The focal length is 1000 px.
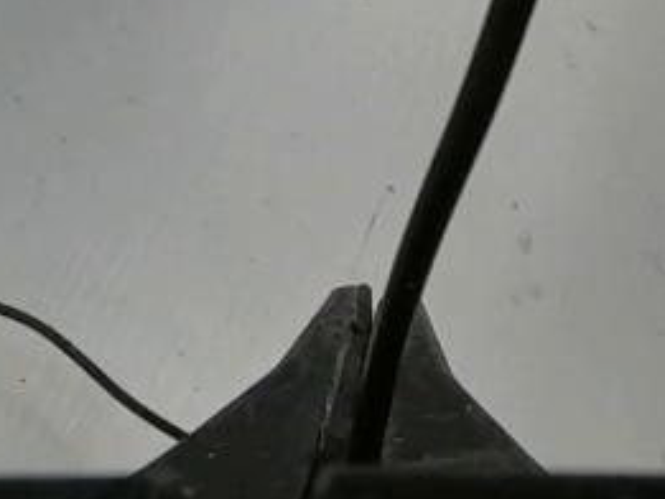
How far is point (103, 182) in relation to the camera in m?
0.290

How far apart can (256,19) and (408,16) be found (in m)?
0.055

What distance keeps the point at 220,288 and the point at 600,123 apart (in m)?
0.155

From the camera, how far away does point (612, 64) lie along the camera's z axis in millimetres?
368

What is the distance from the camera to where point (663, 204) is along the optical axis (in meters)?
0.350

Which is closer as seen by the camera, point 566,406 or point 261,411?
point 261,411

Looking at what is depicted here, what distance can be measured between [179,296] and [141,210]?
28 millimetres

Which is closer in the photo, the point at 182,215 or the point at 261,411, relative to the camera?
the point at 261,411

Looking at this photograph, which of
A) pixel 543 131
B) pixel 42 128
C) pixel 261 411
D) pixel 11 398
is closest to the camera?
pixel 261 411

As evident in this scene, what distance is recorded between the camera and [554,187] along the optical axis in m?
0.338

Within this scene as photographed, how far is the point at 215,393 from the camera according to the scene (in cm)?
27.7

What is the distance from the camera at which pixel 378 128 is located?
1.067ft

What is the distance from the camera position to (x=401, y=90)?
333mm

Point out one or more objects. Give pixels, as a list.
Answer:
- cord (503, 16)

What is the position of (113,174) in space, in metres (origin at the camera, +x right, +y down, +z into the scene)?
(-0.062, -0.022, 0.292)

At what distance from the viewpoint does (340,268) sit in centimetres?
30.3

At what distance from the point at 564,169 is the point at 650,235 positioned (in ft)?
0.127

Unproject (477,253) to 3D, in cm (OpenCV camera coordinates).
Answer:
(4.7, 0.1, 31.9)
